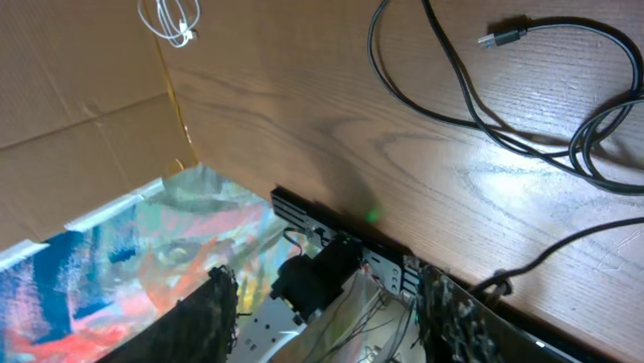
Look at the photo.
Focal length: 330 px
<question>Give me the range from the camera to the point at (x=471, y=111).
[A] 14.8 centimetres
[B] 31.8 centimetres</question>
<answer>[B] 31.8 centimetres</answer>
<question>Find the distance between the point at (x=255, y=226) and the camera.
[A] 196.2 centimetres
[B] 520.4 centimetres
[C] 120.5 centimetres
[D] 319.5 centimetres</question>
<answer>[C] 120.5 centimetres</answer>
<question>Estimate, in the real 3D scene, the distance from the point at (x=412, y=56) to the point at (x=255, y=226).
[A] 97.4 centimetres
[B] 136.8 centimetres</question>
<answer>[A] 97.4 centimetres</answer>
